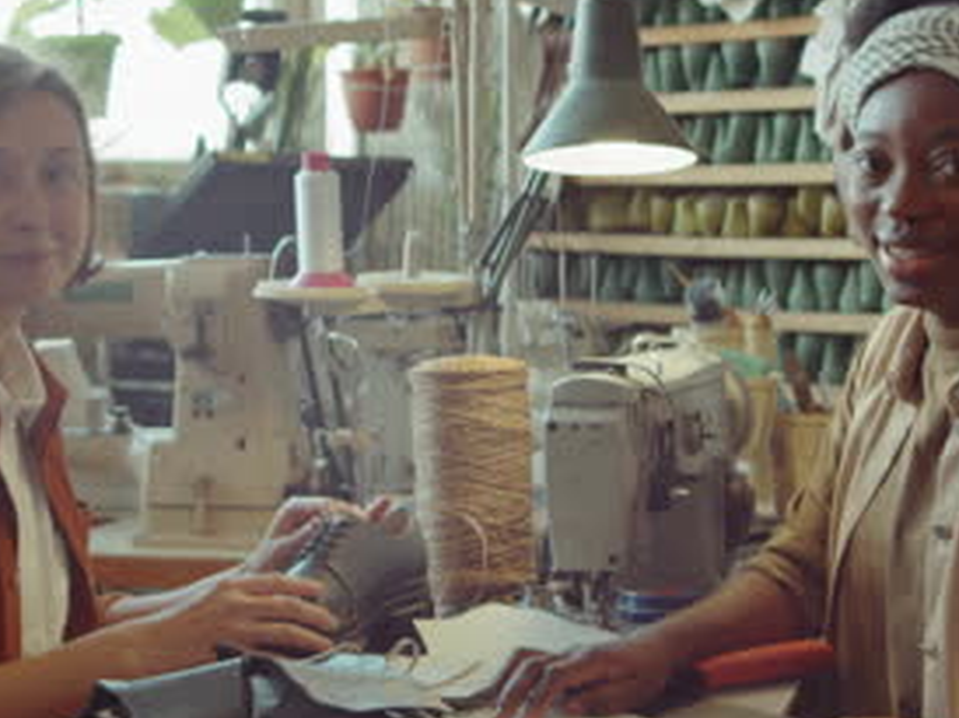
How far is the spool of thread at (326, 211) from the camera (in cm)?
242.4
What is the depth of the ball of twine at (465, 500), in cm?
206.4
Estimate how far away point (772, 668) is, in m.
1.727
